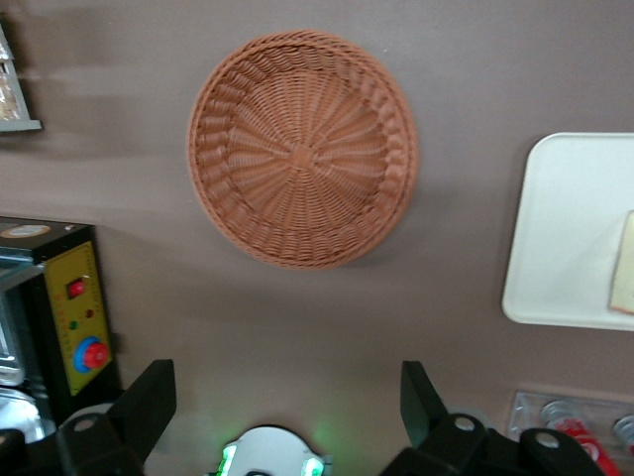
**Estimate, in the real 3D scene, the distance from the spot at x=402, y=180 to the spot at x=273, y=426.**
0.499 m

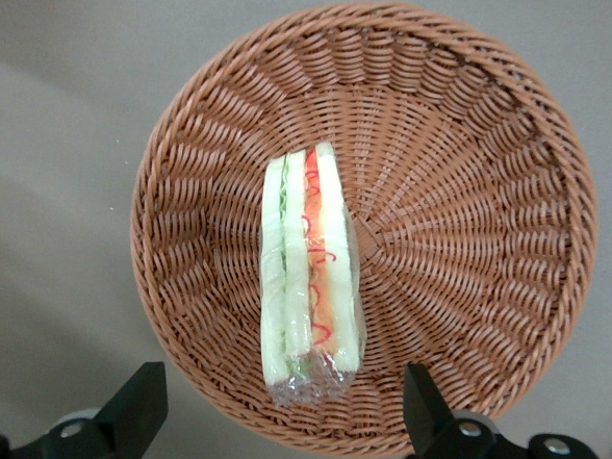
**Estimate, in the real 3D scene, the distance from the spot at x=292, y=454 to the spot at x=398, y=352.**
0.134 m

